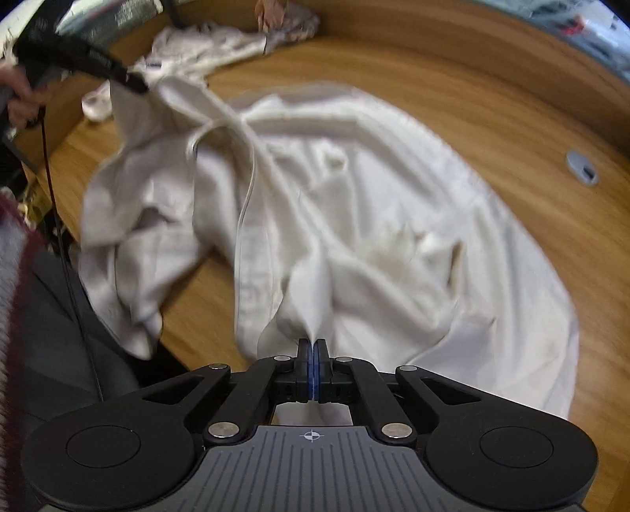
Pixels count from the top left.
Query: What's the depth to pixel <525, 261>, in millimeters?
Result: ~221 mm
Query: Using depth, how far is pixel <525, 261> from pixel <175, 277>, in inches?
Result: ~13.2 in
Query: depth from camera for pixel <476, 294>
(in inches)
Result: ~8.4 in
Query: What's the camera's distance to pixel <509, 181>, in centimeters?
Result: ~26.1 cm
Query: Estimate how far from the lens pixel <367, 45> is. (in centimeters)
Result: ~42.9 cm
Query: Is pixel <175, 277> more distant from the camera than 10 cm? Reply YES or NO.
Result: YES
